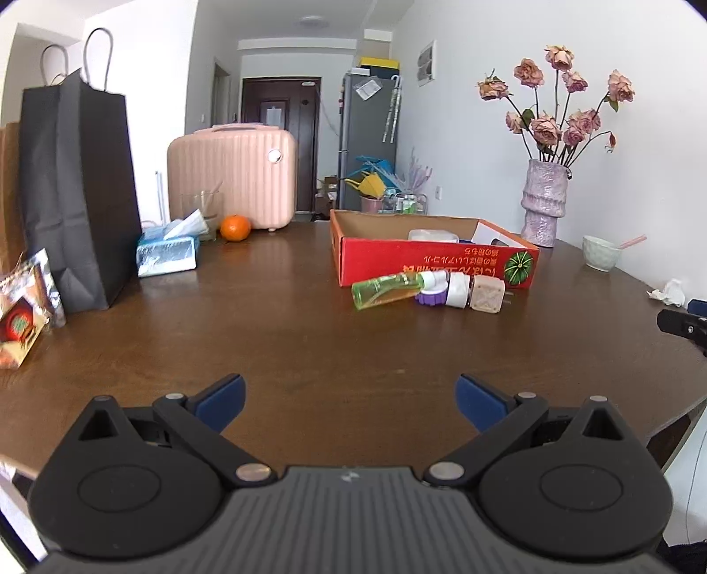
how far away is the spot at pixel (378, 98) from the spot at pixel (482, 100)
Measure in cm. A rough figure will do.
176
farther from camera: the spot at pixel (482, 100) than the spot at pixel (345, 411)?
Yes.
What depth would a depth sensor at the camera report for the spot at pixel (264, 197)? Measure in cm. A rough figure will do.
70
